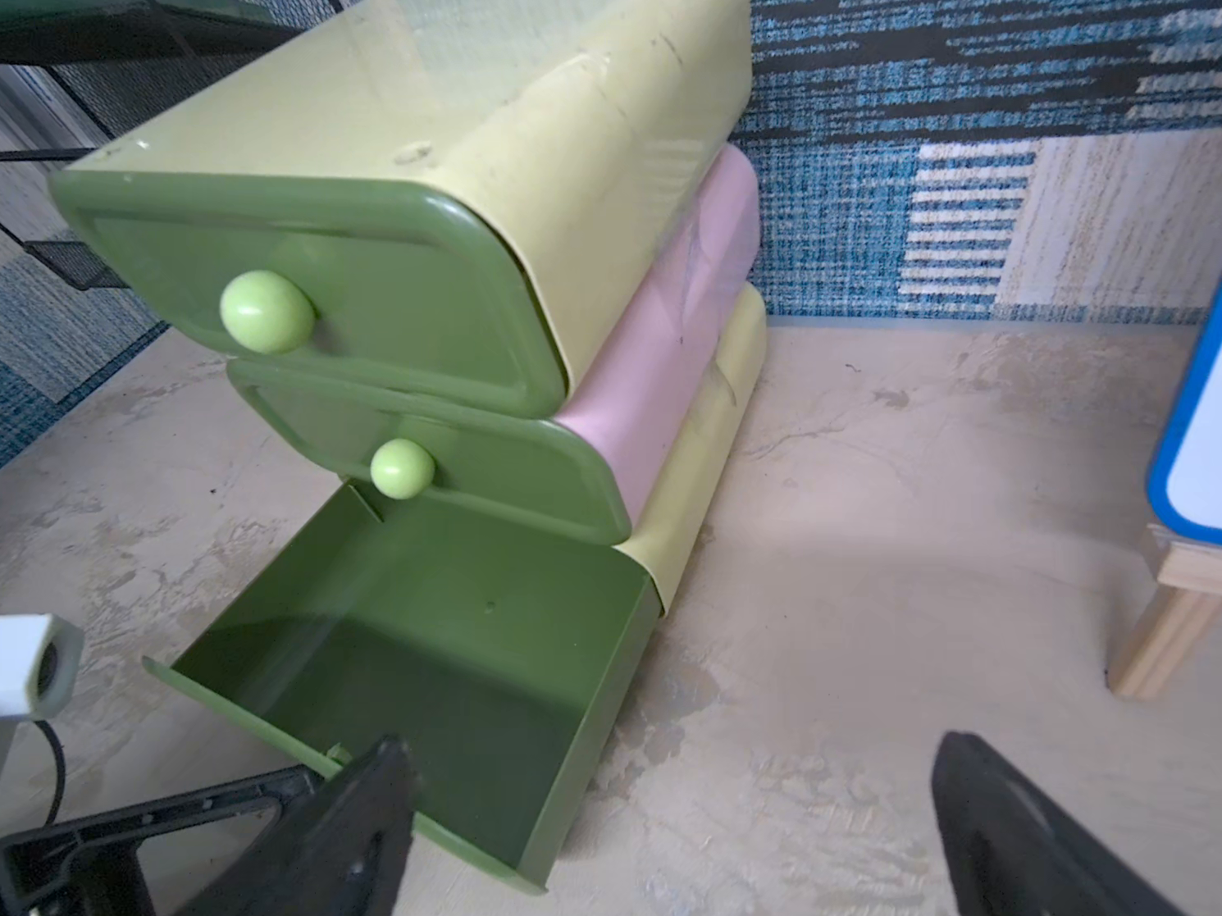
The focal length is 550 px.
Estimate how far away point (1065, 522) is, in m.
0.297
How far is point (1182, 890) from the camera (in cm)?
20.2
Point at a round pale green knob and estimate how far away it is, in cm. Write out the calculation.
Pixel: (266, 310)
Endpoints: (237, 342), (294, 284)
Size in pixels = √((294 − 237)² + (342 − 284)²) = 81 px
Physical size ≈ 2.4 cm
Distance from the camera = focal length × physical size ÷ size in pixels = 550 × 2.4 ÷ 81 = 16.3 cm
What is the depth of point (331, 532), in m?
0.329
